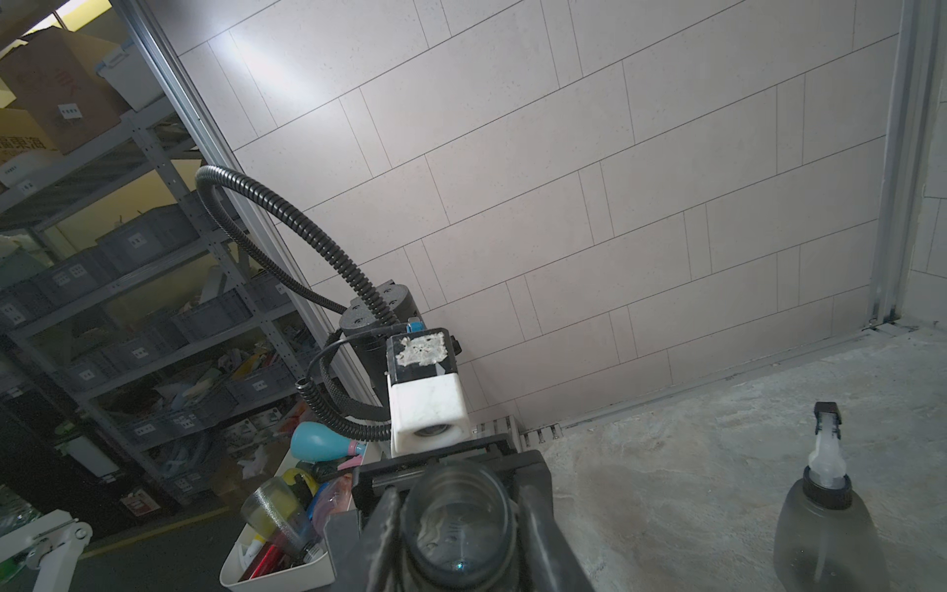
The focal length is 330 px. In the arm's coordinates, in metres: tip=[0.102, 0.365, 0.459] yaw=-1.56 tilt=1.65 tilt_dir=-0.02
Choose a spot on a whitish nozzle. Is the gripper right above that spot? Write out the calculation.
Whitish nozzle: pixel (826, 463)
Spot straight below the gripper: (461, 503)
Error right in the picture ≈ 0.261 m
Error up in the picture ≈ 0.169 m
Picture right, in the arm's axes = (cos(yaw), sin(yaw)) = (cos(-1.56), sin(-1.56)) = (0.011, -1.000)
Picture up, in the arm's axes = (-sin(yaw), cos(yaw)) = (1.000, 0.011)
Move = error right * picture right + error up * picture up = 0.261 * (0.011, -1.000) + 0.169 * (1.000, 0.011) = (0.172, -0.259) m
Target = tip + move = (0.102, 0.365) + (0.172, -0.259) = (0.274, 0.106) m
Length of the move = sqrt(0.172^2 + (-0.259)^2) = 0.311 m
Lined up (within 0.02 m)? 0.311 >= 0.02, so no
